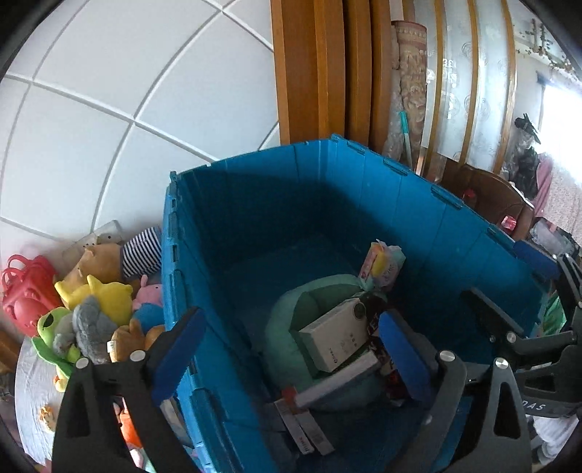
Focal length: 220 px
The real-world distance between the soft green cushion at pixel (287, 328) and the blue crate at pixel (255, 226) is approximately 28.3 centimeters.
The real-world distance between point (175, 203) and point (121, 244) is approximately 44.1 centimeters.
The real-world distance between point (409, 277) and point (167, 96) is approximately 74.2 centimeters.
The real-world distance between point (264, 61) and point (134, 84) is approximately 39.9 centimeters.
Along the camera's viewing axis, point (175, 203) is 29.6 centimeters out.
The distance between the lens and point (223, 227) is 52.3 centimeters.
